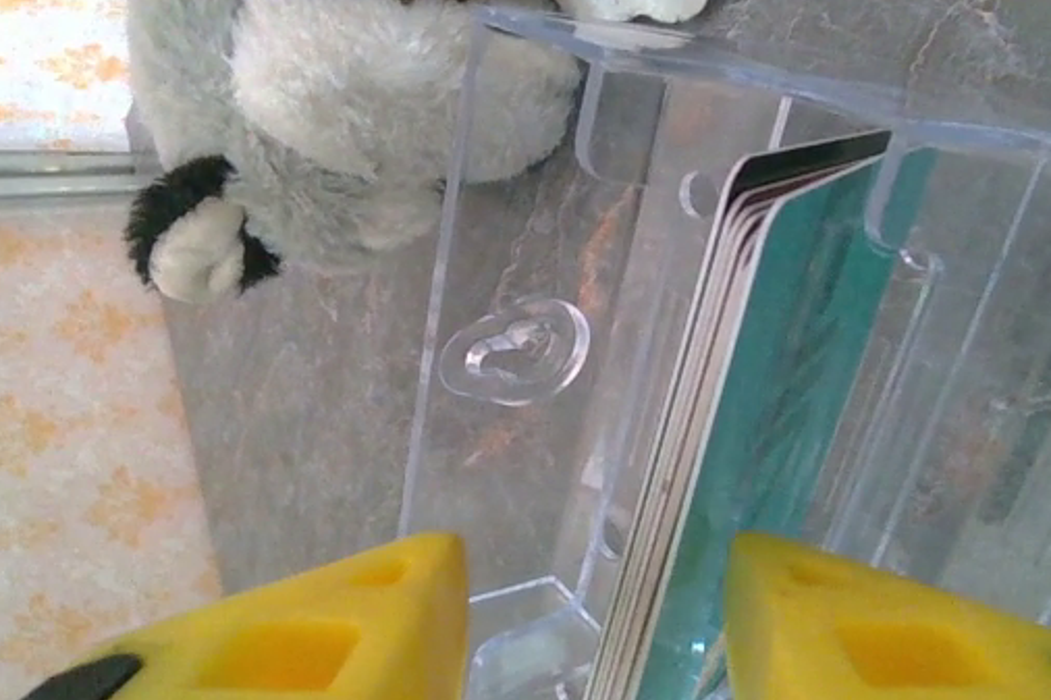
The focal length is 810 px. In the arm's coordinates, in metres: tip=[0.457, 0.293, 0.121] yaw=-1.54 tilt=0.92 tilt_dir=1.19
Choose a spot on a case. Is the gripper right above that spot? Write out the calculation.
Case: pixel (1039, 447)
Going straight down, the gripper lands at: (985, 405)
Gap right in the image ≈ 0.010 m
Gap up in the image ≈ -0.006 m
Image right, in the arm's axes = (cos(yaw), sin(yaw)) = (cos(-1.54), sin(-1.54)) = (0.031, -1.000)
Image up, in the arm's axes = (-sin(yaw), cos(yaw)) = (1.000, 0.031)
Move = gap right * image right + gap up * image up = 0.010 * (0.031, -1.000) + (-0.006) * (1.000, 0.031) = (-0.006, -0.010) m
New position = tip + move = (0.457, 0.293) + (-0.006, -0.010) = (0.451, 0.283) m
Length of the move = sqrt((-0.006)^2 + (-0.010)^2) = 0.012 m
Lined up (within 0.02 m)? 0.012 < 0.02, so yes
